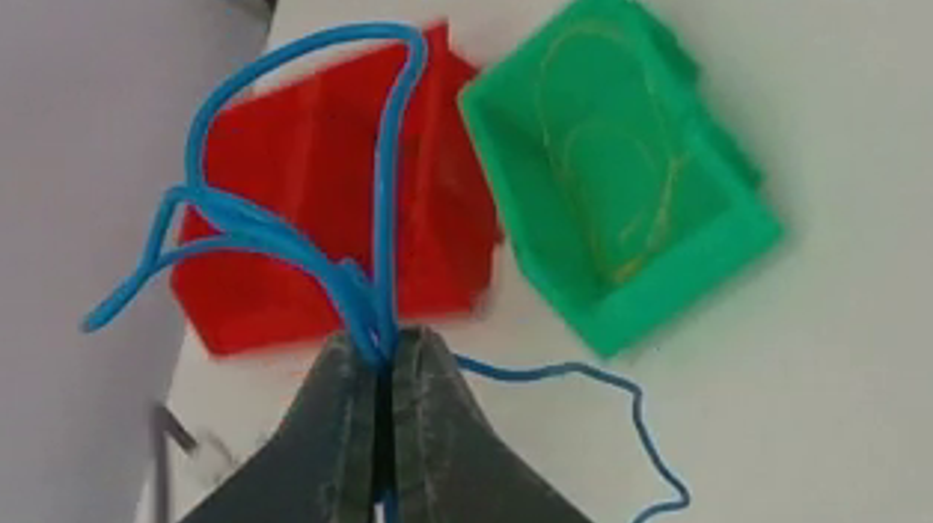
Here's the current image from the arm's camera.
[request] which is nearer, the red double bin seen at (289,144) or the green plastic bin seen at (622,179)
Return JSON.
[reply] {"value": "green plastic bin"}
